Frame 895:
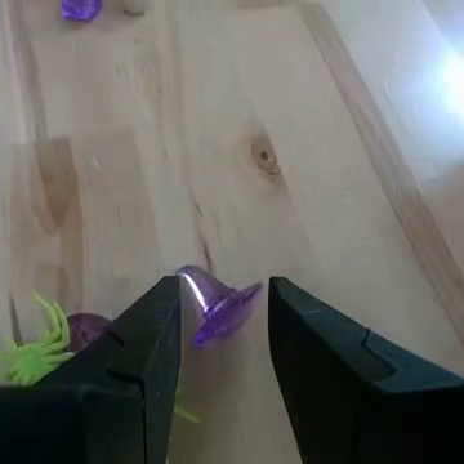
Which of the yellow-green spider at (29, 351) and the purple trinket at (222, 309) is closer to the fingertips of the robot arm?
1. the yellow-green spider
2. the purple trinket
2.
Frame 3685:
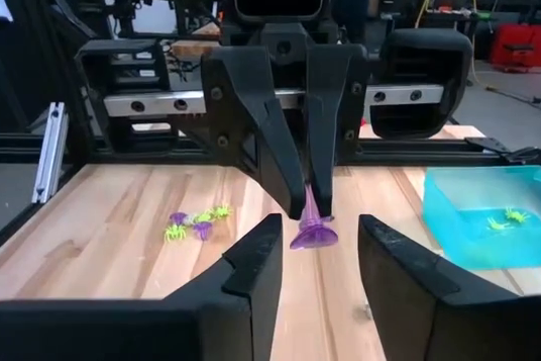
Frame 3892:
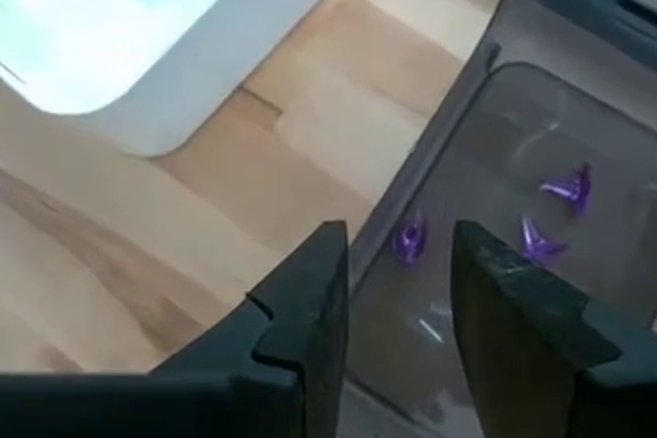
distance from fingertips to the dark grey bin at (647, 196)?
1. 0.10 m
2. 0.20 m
2.
